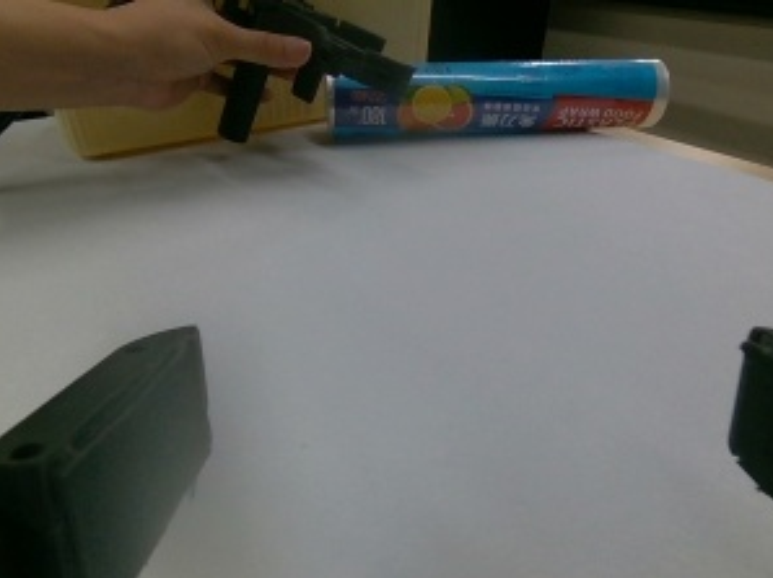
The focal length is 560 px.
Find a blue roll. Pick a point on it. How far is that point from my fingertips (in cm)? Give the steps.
Where the fingertips would meet: at (460, 354), depth ≈ 11.2 cm
Blue roll: at (499, 99), depth ≈ 47.8 cm
Ahead = object depth − fingertip depth = 47.8 − 11.2 = 36.6 cm
Right of the fingertips ≈ 6.2 cm
Down from the fingertips ≈ -18.9 cm
Straight-line distance = √(ahead² + right² + down²) = √(36.6² + 6.2² + (-18.9)²) = 41.7 cm
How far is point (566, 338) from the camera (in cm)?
25.1
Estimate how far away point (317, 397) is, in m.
0.22
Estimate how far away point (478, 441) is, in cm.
20.0
